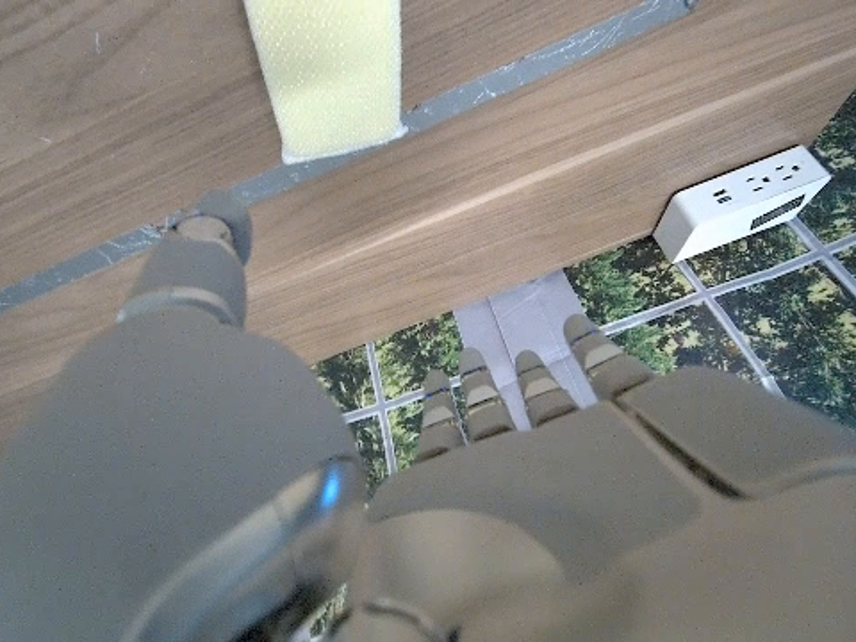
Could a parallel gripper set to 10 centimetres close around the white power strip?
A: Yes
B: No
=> A
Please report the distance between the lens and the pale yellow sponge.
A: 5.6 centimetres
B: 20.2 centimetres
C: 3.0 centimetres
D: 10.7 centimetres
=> B
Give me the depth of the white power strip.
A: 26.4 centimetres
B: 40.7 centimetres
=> B
